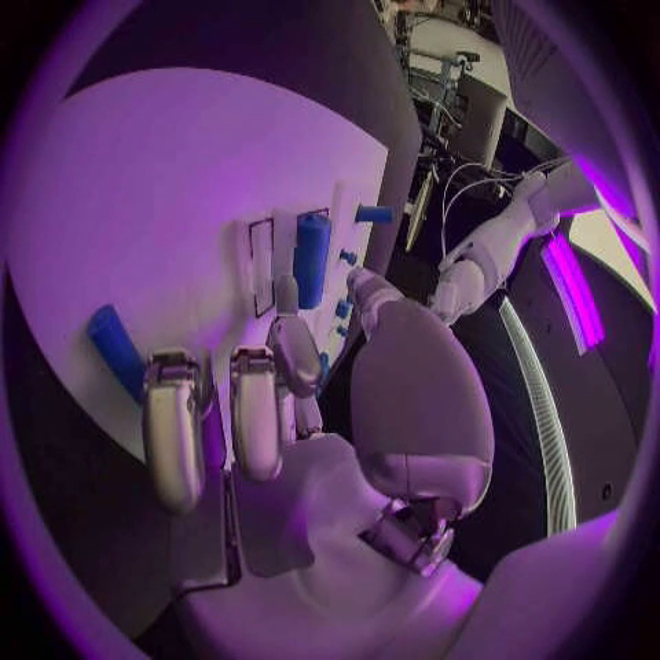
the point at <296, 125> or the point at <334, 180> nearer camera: The point at <296, 125>
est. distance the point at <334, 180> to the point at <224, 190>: 4.5 inches
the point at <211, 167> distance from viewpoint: 2.6 inches
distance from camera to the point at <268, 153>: 3.5 inches
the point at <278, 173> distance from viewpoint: 4.0 inches
